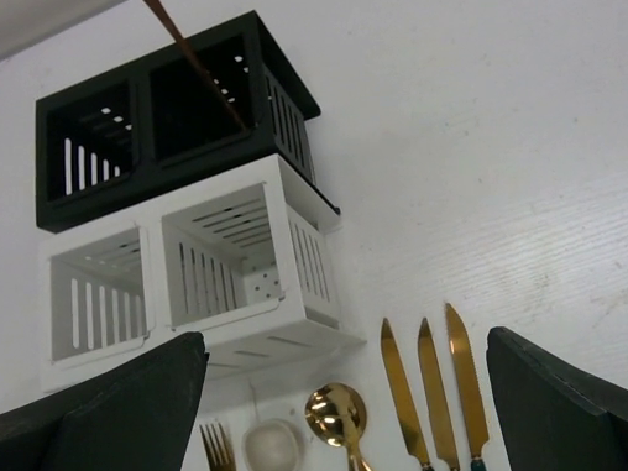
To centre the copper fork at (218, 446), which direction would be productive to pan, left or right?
left
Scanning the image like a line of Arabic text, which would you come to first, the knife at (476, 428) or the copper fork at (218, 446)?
the knife
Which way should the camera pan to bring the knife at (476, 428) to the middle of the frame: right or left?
right
